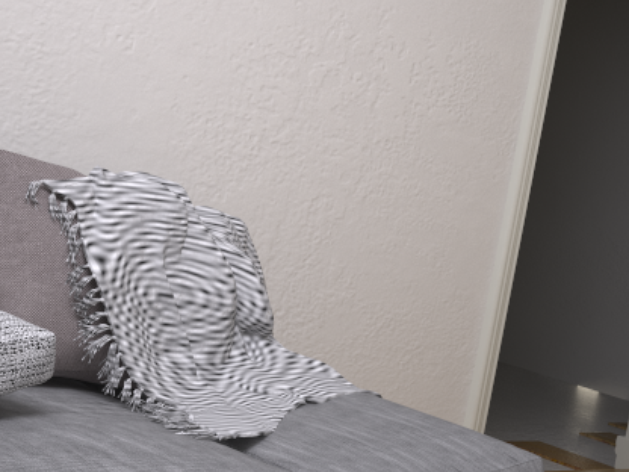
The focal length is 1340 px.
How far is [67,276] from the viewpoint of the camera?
7.64ft

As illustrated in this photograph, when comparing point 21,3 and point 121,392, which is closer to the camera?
point 121,392

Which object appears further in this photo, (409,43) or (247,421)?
(409,43)

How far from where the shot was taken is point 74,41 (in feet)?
9.34

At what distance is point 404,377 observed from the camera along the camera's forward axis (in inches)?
144

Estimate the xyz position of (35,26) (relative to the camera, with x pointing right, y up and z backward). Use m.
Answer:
(-0.57, 0.43, -2.78)

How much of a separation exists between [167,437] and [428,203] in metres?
1.69

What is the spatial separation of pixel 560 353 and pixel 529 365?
8.8 inches

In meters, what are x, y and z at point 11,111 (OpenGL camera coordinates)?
(-0.62, 0.26, -2.78)

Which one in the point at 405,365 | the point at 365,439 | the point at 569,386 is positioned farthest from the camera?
the point at 569,386

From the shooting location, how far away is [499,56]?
369cm

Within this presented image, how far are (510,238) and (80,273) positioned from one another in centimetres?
176

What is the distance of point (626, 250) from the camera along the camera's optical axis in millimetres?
7098

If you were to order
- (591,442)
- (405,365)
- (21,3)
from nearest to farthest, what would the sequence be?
(21,3)
(405,365)
(591,442)

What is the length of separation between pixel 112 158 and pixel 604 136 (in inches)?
189

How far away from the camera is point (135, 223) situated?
8.01ft

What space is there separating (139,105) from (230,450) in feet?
3.64

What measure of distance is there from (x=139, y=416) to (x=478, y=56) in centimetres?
179

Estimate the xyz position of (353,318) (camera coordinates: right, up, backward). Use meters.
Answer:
(0.10, -0.21, -3.49)

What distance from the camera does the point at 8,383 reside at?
1967 millimetres

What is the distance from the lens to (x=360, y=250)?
3.47 m

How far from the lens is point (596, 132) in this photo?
24.0 ft

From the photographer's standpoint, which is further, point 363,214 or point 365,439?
point 363,214
